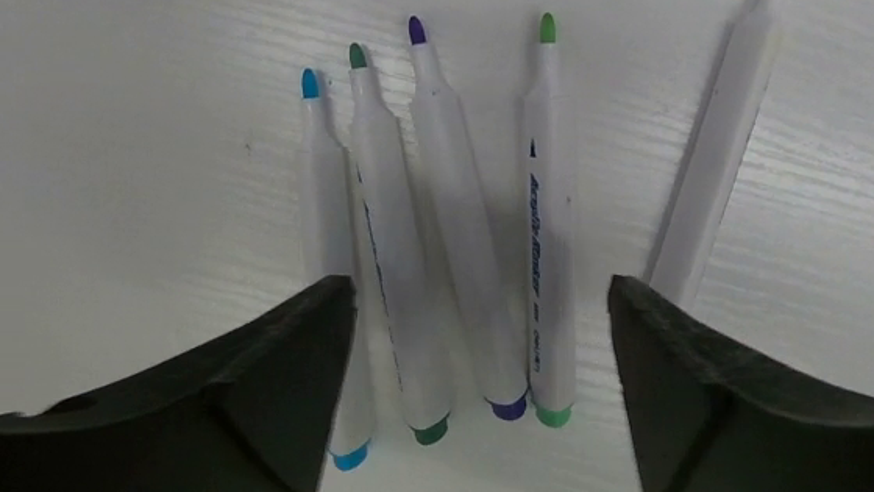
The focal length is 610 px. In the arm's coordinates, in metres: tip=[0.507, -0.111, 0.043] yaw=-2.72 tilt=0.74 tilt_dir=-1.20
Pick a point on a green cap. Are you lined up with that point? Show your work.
Green cap: at (550, 417)
Going straight down, the gripper lands at: (480, 266)
Error right in the picture ≈ 0.020 m
Error up in the picture ≈ -0.046 m
Picture right, in the arm's axes = (cos(yaw), sin(yaw)) = (cos(-2.72), sin(-2.72)) = (-0.912, -0.409)
Picture up, in the arm's axes = (-sin(yaw), cos(yaw)) = (0.409, -0.912)
Move = error right × picture right + error up × picture up = 0.020 × (-0.912, -0.409) + (-0.046) × (0.409, -0.912) = (-0.037, 0.034) m
New position = tip + move = (0.507, -0.111) + (-0.037, 0.034) = (0.470, -0.077) m
Distance to move = √((-0.037)² + 0.034²) = 0.050 m
Lined up (within 0.02 m)? 0.050 ≥ 0.02, so no
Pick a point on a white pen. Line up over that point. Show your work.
White pen: at (751, 53)
Going straight down, the gripper lands at: (480, 266)
Error right in the picture ≈ 0.072 m
Error up in the picture ≈ 0.056 m
Picture right, in the arm's axes = (cos(yaw), sin(yaw)) = (cos(-2.72), sin(-2.72)) = (-0.912, -0.409)
Picture up, in the arm's axes = (-sin(yaw), cos(yaw)) = (0.409, -0.912)
Move = error right × picture right + error up × picture up = 0.072 × (-0.912, -0.409) + 0.056 × (0.409, -0.912) = (-0.043, -0.081) m
New position = tip + move = (0.507, -0.111) + (-0.043, -0.081) = (0.464, -0.192) m
Distance to move = √((-0.043)² + (-0.081)²) = 0.092 m
Lined up before moving (within 0.02 m)? 0.092 ≥ 0.02, so no
